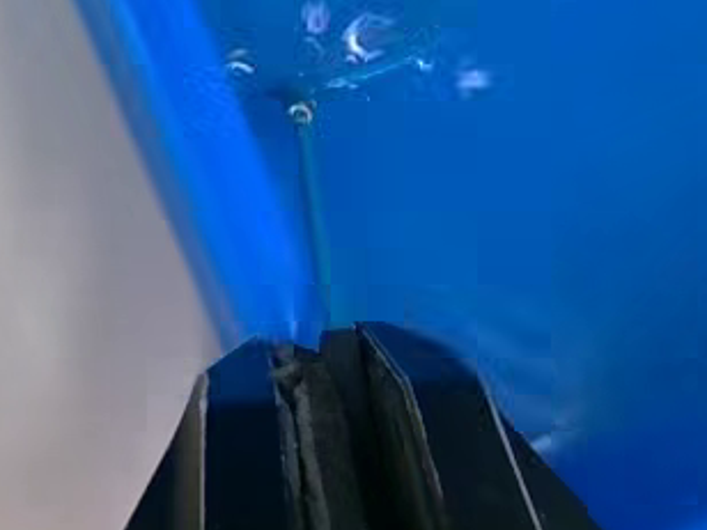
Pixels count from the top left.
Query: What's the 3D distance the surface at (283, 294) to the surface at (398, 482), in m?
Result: 0.035m
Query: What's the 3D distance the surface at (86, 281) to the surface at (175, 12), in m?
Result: 0.088m
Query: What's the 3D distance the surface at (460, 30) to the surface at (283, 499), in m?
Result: 0.139m
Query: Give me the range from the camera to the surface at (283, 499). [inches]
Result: 2.5in
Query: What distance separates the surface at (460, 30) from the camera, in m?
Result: 0.183m
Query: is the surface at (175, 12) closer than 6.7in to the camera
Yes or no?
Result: yes
